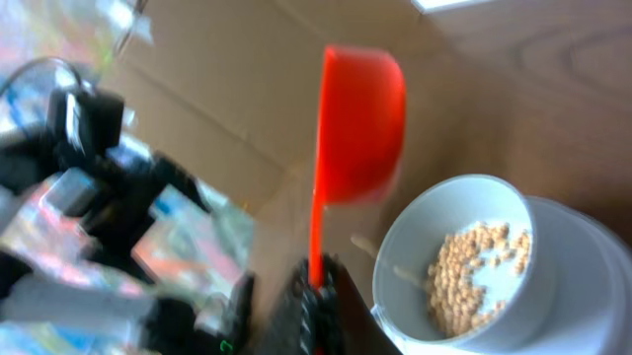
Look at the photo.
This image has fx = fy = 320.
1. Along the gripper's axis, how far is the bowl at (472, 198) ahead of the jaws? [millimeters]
The gripper's remaining advance to be level with the bowl at (472, 198) is 132 millimeters.
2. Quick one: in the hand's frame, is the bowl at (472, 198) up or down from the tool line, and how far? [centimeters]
In the gripper frame, the vertical correction needed to align with the bowl at (472, 198) is 4.0 centimeters down.
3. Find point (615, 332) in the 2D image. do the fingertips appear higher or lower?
The fingertips are higher in the 2D image.
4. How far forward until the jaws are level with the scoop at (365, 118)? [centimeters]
Looking down the gripper's axis, the fingertips are behind the scoop at (365, 118) by 2.4 centimeters.
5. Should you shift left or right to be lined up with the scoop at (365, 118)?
The side of the gripper that the scoop at (365, 118) is on is the right.
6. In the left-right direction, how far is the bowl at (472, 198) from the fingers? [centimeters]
The horizontal offset in the image from the tool tip to the bowl at (472, 198) is 11.4 centimeters right.
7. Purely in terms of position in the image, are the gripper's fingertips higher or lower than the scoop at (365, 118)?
The gripper's fingertips are lower in the image.
